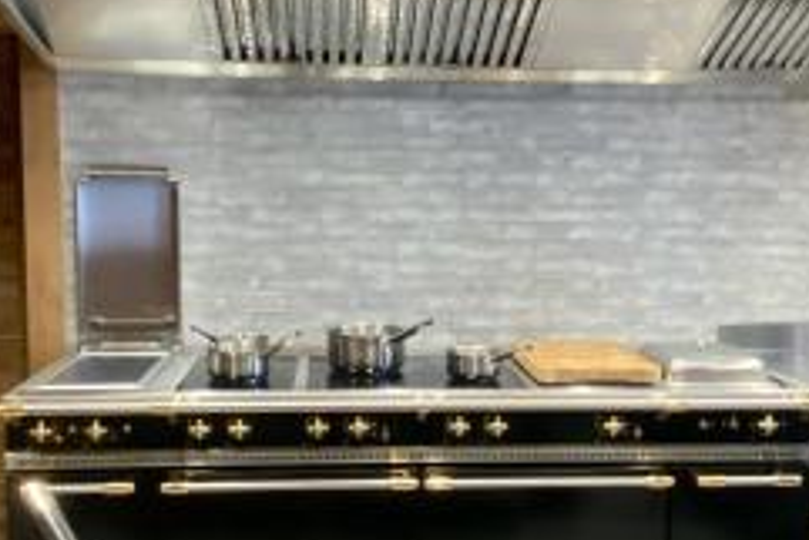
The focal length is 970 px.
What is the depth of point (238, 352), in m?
2.760
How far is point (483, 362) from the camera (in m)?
2.791
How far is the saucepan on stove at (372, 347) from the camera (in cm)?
286.9
